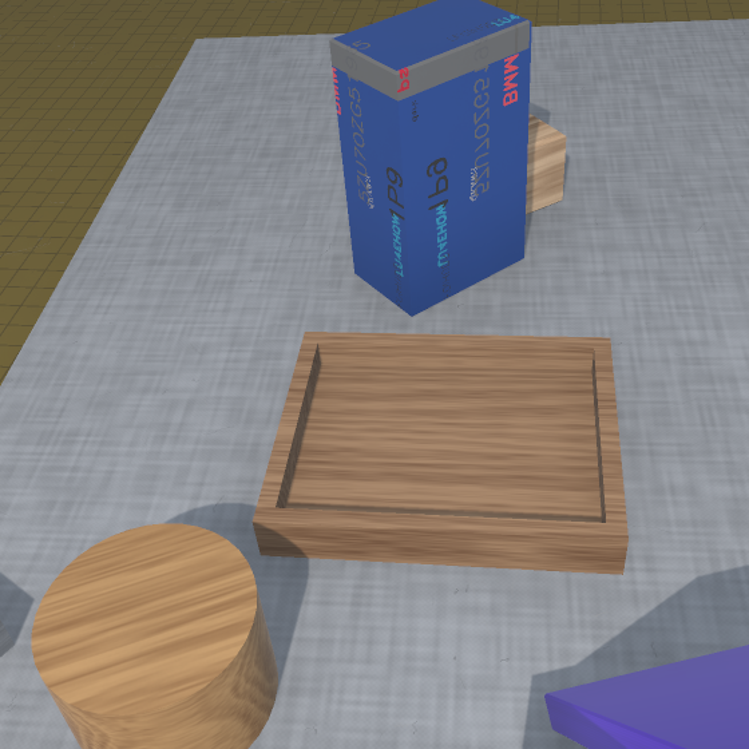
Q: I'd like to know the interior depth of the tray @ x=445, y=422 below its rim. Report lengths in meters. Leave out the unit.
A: 0.009
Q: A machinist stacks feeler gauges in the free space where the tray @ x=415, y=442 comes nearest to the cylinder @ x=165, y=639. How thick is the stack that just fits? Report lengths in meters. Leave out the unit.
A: 0.018
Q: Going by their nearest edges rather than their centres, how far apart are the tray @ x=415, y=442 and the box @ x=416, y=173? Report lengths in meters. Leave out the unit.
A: 0.025
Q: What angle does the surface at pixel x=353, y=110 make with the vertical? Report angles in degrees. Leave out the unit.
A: 0
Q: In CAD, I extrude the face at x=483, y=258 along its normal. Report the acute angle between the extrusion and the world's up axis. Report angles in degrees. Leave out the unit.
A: 90
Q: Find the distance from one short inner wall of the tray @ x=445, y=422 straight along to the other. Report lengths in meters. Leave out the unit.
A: 0.086
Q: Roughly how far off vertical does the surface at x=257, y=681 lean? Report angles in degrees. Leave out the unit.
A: 0
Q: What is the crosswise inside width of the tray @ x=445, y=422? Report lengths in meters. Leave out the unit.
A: 0.069
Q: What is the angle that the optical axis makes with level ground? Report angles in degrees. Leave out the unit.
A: 41
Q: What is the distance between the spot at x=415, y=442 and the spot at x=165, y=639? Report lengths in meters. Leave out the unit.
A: 0.103
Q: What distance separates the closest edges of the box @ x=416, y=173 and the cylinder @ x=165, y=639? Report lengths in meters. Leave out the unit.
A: 0.128
